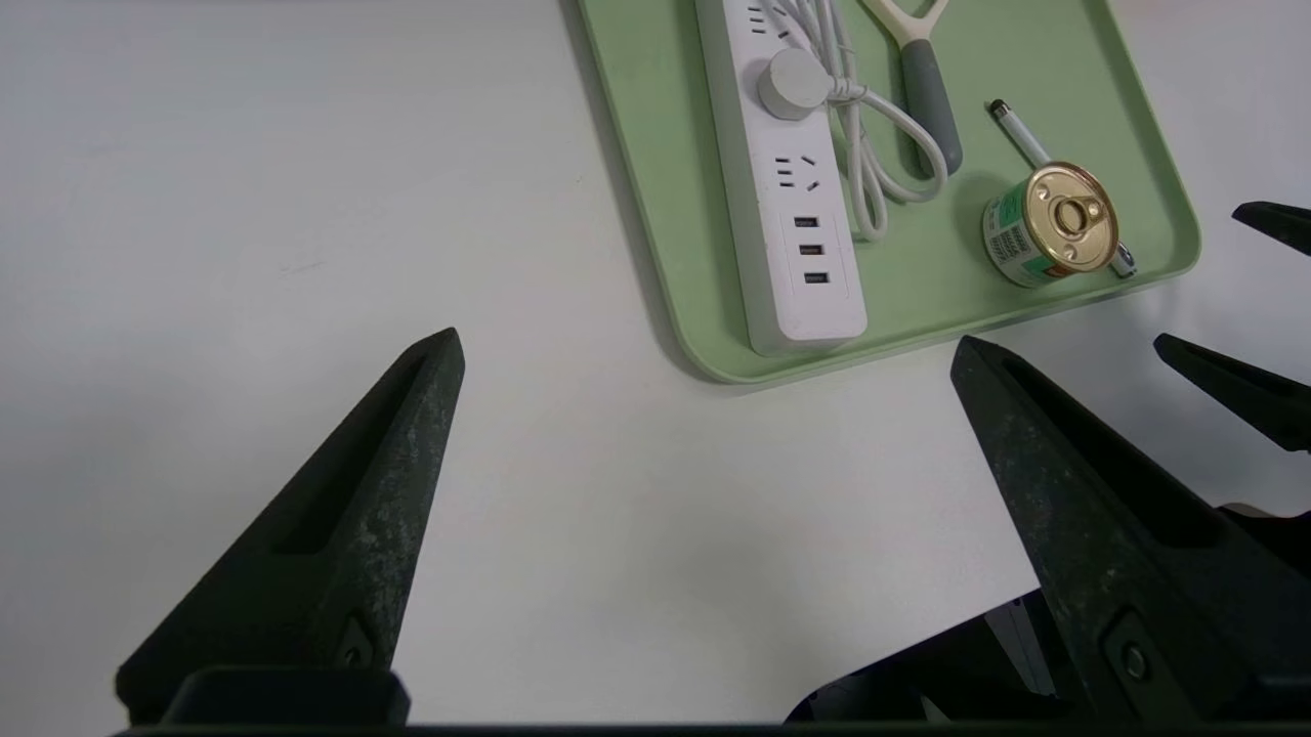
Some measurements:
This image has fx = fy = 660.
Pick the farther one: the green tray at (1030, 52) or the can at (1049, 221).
The green tray
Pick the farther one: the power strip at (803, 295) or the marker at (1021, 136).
The marker
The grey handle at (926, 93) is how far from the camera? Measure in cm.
Approx. 37.3 centimeters
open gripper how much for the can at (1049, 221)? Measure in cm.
Approx. 7.3 centimeters
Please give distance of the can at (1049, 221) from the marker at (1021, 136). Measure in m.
Approx. 0.082 meters
